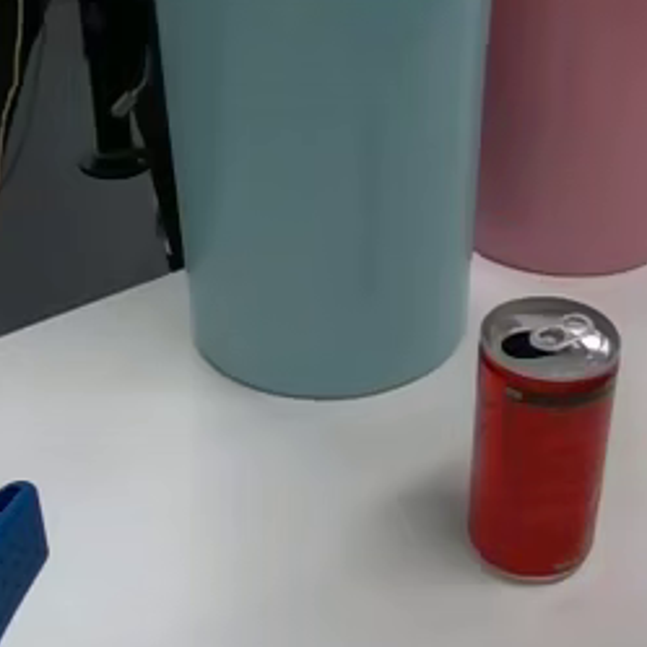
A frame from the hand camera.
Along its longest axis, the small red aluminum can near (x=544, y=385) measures 112 mm.
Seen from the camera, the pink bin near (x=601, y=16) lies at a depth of 533 mm.
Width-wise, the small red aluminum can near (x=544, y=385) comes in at 48 mm.
